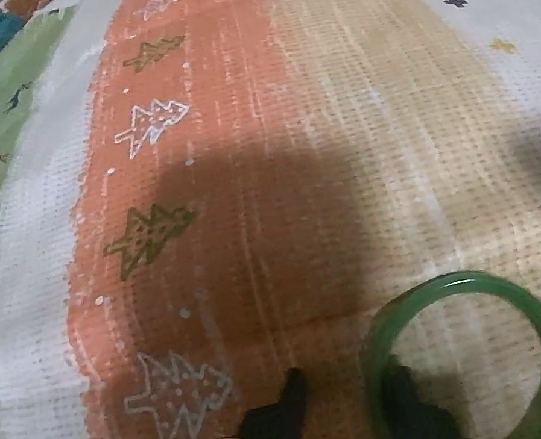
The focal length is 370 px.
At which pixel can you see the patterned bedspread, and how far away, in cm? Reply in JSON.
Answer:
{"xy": [330, 93], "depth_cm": 16.2}

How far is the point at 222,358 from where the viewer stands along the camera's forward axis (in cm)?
11.6

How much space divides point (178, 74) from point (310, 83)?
0.08 metres

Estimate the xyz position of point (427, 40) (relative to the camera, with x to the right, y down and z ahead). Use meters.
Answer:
(0.076, -0.100, 0.170)

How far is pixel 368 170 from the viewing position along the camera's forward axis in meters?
0.14

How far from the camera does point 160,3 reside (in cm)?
24.8

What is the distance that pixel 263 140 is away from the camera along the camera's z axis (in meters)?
0.16

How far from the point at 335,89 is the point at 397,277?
9.3cm

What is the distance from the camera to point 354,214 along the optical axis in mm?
130

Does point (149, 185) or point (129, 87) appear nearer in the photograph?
point (149, 185)

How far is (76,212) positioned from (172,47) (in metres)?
0.12

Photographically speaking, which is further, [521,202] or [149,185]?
[149,185]

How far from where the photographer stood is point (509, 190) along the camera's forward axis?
0.397 feet

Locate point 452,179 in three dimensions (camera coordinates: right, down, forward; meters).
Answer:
(0.068, -0.018, 0.129)

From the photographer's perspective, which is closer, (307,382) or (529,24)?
(307,382)

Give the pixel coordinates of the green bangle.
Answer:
(468, 369)

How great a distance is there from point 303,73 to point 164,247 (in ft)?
0.34

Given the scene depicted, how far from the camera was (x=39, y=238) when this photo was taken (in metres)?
0.16

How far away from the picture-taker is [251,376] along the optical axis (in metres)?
0.11
